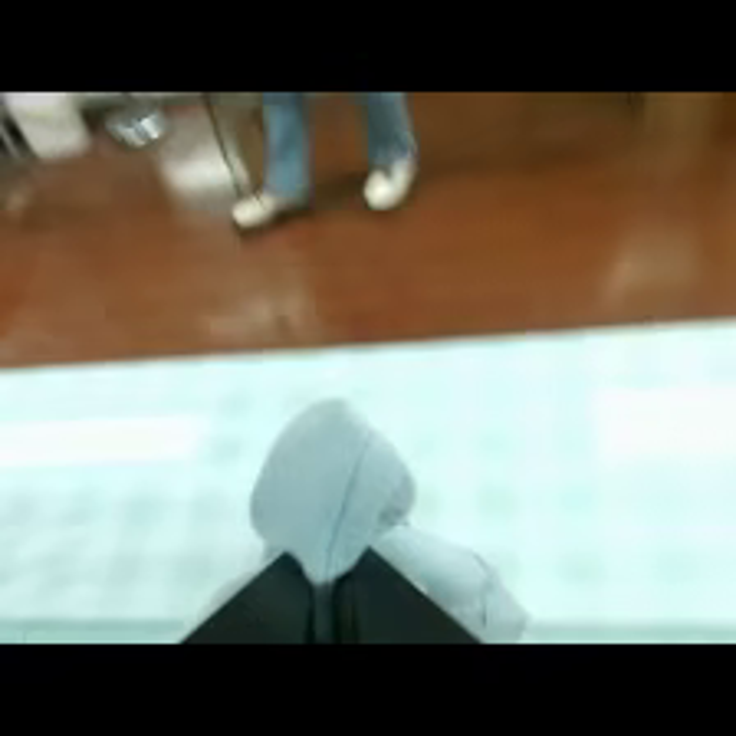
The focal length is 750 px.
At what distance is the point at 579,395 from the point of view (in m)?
0.808

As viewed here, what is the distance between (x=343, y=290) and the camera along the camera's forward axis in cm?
210.6

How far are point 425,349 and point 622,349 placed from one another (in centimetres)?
21.8

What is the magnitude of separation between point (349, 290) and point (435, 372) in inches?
49.86

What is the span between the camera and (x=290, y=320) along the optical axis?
2.061 m

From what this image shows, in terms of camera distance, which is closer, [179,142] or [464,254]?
[464,254]

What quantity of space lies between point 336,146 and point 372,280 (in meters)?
0.726

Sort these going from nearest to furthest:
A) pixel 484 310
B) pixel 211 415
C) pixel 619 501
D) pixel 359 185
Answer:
1. pixel 619 501
2. pixel 211 415
3. pixel 484 310
4. pixel 359 185

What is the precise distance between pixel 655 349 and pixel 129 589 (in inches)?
24.38

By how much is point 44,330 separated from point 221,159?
882 mm

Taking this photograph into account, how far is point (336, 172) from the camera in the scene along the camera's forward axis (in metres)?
2.488

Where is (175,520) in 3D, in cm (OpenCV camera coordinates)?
(-15.5, 12.0, 81.5)

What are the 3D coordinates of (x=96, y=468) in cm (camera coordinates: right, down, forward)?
(-26.2, 6.9, 88.8)

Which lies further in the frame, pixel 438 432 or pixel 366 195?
pixel 366 195

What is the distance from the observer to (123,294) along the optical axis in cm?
225.8

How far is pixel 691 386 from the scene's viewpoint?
789mm

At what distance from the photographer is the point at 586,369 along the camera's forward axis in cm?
82.9

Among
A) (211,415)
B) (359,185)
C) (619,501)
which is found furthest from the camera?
(359,185)

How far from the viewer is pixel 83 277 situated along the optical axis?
2.346 metres

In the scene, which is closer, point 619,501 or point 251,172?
point 619,501

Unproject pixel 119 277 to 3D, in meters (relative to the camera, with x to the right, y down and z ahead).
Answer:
(-0.612, -0.407, 2.315)

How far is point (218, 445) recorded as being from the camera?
869mm
